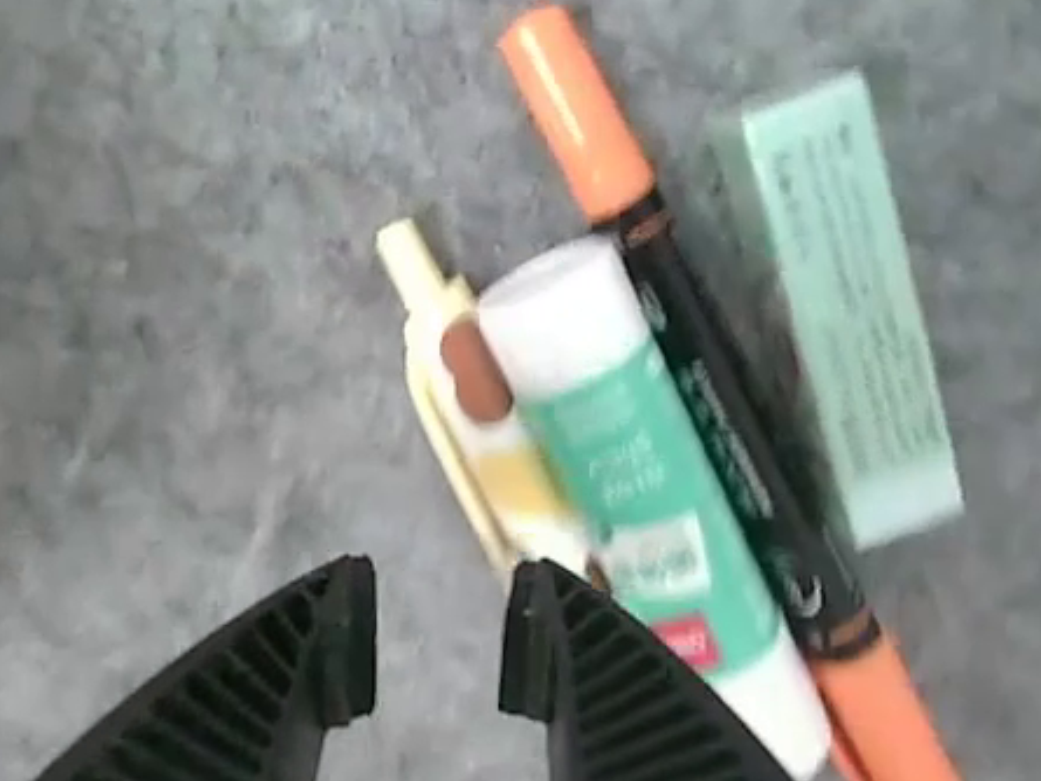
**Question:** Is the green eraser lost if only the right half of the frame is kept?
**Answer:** no

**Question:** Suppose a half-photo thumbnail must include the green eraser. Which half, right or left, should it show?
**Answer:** right

